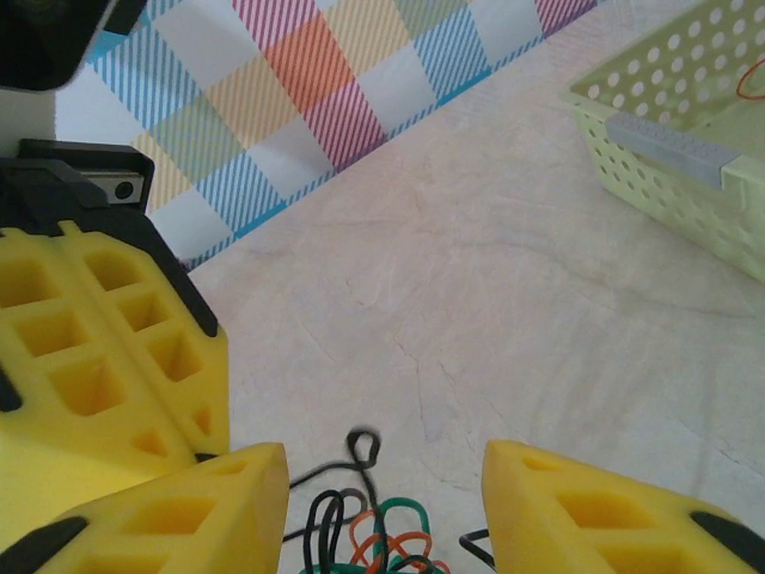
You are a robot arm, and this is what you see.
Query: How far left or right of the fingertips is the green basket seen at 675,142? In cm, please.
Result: Roughly 13.8 centimeters to the right.
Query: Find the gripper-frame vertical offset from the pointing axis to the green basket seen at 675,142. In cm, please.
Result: Go 3.7 centimeters up.
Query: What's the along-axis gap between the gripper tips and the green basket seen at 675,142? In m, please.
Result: 0.159 meters.
